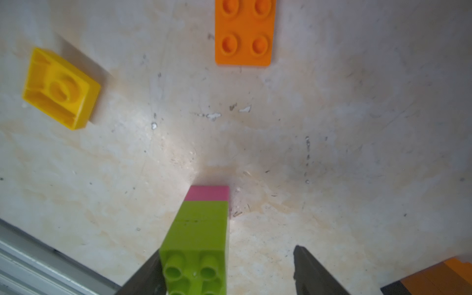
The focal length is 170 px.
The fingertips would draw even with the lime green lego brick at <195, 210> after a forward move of 15 millimeters.
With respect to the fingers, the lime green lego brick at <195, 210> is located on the left.
